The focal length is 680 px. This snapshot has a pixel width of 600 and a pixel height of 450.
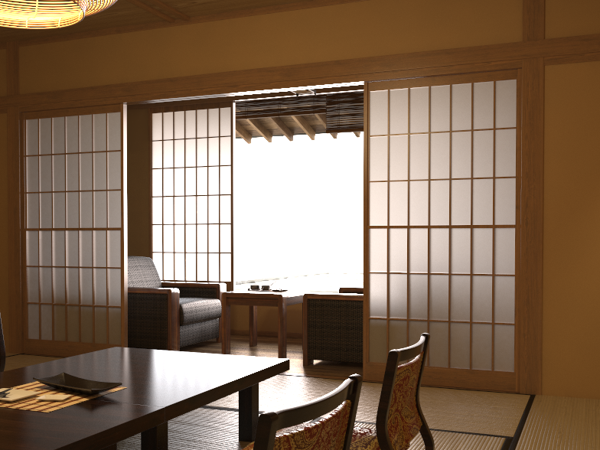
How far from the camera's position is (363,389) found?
4114mm

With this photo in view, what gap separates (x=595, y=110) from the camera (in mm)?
3841

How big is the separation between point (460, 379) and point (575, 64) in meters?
1.98

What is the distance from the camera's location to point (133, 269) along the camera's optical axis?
6005mm

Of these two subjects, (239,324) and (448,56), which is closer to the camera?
(448,56)

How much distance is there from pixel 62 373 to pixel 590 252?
9.44 ft

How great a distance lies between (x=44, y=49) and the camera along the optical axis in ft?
18.0

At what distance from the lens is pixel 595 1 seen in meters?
3.86

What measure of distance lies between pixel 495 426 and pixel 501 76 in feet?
6.80

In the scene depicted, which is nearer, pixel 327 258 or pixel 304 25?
pixel 304 25

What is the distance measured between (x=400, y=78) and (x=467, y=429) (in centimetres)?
222

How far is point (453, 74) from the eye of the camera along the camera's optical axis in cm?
420

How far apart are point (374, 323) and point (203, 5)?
355 cm

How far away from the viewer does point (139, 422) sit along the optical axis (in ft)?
6.96

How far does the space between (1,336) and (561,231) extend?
124 inches

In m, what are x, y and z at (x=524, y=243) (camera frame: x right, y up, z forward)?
(1.33, -0.11, 3.96)

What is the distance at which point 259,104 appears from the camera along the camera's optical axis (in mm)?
6676

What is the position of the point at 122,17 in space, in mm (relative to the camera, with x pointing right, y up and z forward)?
(-1263, 1476, 4970)

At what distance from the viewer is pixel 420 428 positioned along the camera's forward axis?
2.61 metres

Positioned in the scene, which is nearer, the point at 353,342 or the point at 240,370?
the point at 240,370

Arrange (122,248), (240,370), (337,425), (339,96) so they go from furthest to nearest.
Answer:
1. (339,96)
2. (122,248)
3. (240,370)
4. (337,425)

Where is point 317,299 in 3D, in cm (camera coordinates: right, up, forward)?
(13, -54, 489)

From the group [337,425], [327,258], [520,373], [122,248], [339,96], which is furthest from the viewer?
[327,258]
